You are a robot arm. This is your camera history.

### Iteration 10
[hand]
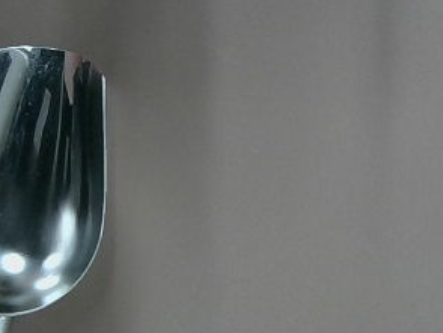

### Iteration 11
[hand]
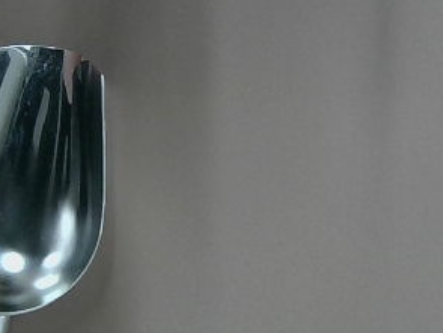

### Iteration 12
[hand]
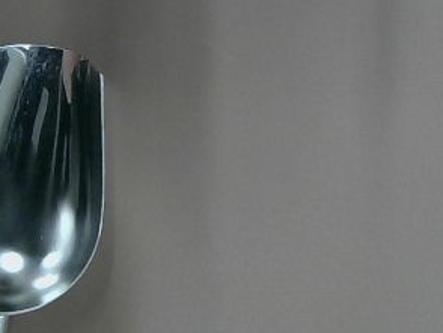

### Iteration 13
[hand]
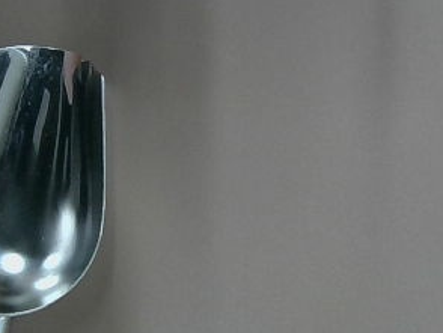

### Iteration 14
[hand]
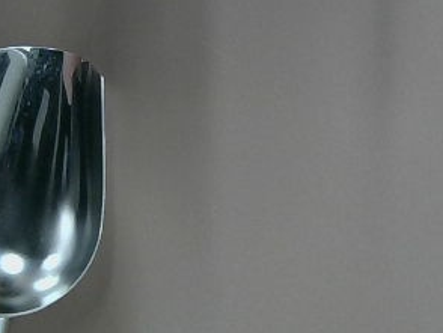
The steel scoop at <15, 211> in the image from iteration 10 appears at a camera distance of 367 mm.
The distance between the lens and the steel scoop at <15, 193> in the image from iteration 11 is 369 mm.
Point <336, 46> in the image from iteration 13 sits 398 mm from the camera.
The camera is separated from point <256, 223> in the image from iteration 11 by 401 mm.
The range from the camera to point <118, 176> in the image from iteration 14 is 401 mm.
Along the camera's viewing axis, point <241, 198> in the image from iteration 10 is 401 mm out.
